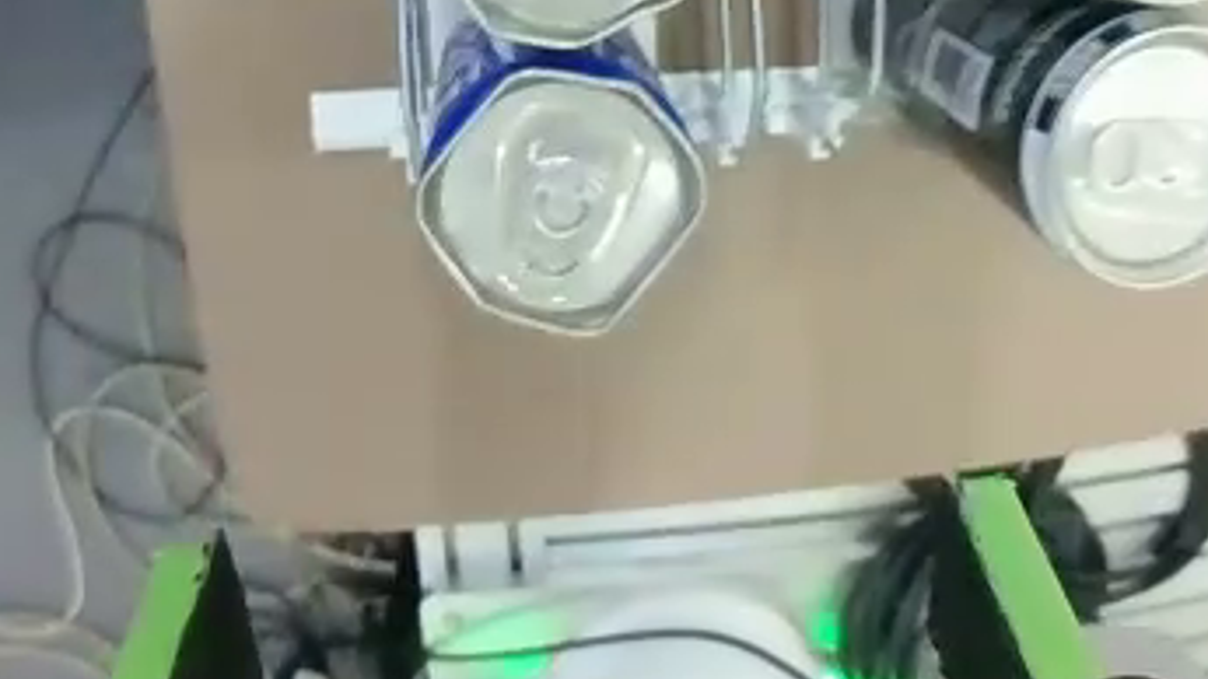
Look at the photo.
The width across the blue-and-white can at (558, 190) works out to 52 millimeters.
